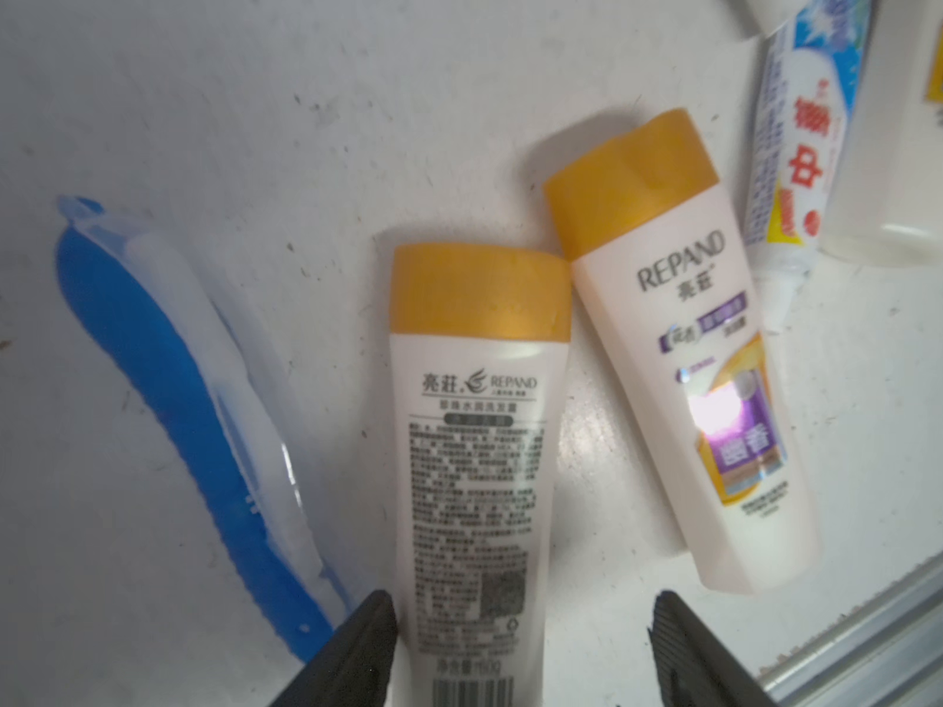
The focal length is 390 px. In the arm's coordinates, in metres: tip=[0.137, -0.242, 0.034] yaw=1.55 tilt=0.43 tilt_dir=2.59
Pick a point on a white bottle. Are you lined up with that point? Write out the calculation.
White bottle: pixel (641, 210)
Going straight down, the gripper lands at: (507, 604)
Error right in the picture ~ 0.031 m
Error up in the picture ~ 0.087 m
Picture right, in the arm's axes = (cos(yaw), sin(yaw)) = (cos(1.55), sin(1.55)) = (0.021, 1.000)
Picture up, in the arm's axes = (-sin(yaw), cos(yaw)) = (-1.000, 0.021)
Move = error right * picture right + error up * picture up = 0.031 * (0.021, 1.000) + 0.087 * (-1.000, 0.021) = (-0.086, 0.033) m
New position = tip + move = (0.137, -0.242) + (-0.086, 0.033) = (0.051, -0.209) m
Length of the move = sqrt((-0.086)**2 + 0.033**2) = 0.092 m
Lined up (within 0.02 m)? 0.092 >= 0.02, so no
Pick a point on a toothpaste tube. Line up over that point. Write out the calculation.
Toothpaste tube: pixel (806, 101)
Going straight down, the gripper lands at: (507, 604)
Error right in the picture ~ 0.088 m
Error up in the picture ~ 0.121 m
Picture right, in the arm's axes = (cos(yaw), sin(yaw)) = (cos(1.55), sin(1.55)) = (0.021, 1.000)
Picture up, in the arm's axes = (-sin(yaw), cos(yaw)) = (-1.000, 0.021)
Move = error right * picture right + error up * picture up = 0.088 * (0.021, 1.000) + 0.121 * (-1.000, 0.021) = (-0.119, 0.091) m
New position = tip + move = (0.137, -0.242) + (-0.119, 0.091) = (0.018, -0.151) m
Length of the move = sqrt((-0.119)**2 + 0.091**2) = 0.150 m
Lined up already (within 0.02 m)? 0.150 >= 0.02, so no
